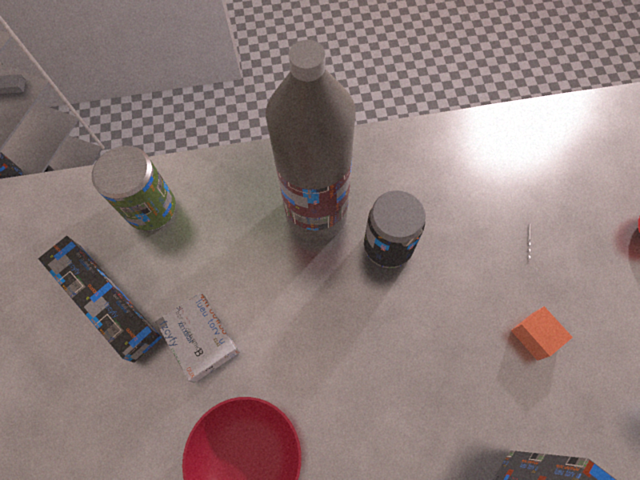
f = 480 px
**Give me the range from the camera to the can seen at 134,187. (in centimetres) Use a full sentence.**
Along the camera's viewing axis, the can seen at 134,187 is 58.4 centimetres out.

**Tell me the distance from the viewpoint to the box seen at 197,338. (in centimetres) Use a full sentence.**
The camera sees the box seen at 197,338 at a depth of 59.8 centimetres.

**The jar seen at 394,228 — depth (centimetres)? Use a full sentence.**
The camera is separated from the jar seen at 394,228 by 56.3 centimetres.

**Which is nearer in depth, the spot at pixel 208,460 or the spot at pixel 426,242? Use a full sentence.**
From the camera's viewpoint, the closer of the spot at pixel 208,460 and the spot at pixel 426,242 is the spot at pixel 208,460.

